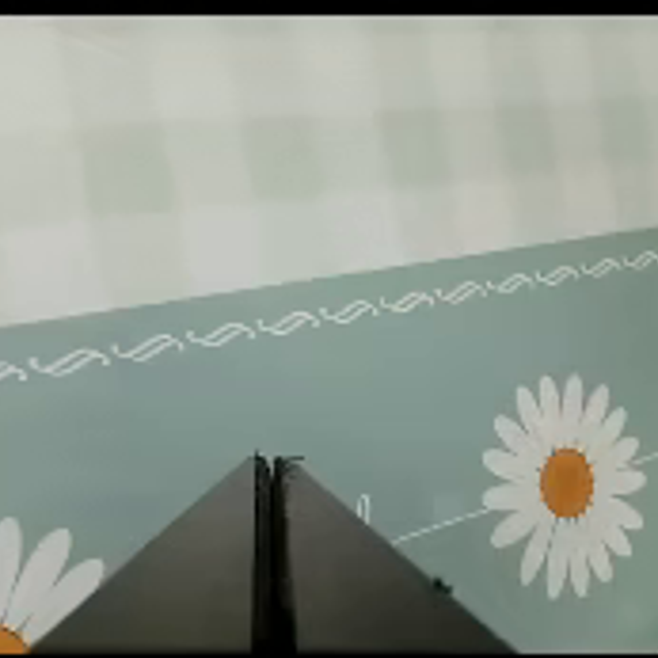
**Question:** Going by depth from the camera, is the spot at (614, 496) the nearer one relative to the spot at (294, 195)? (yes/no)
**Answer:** no

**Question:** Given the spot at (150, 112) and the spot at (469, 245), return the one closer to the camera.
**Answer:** the spot at (150, 112)

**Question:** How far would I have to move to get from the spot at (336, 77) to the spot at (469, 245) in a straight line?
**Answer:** 10.9 centimetres

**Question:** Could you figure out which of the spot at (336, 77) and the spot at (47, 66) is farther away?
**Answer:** the spot at (336, 77)

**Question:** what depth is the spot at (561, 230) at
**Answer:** 50.8 centimetres

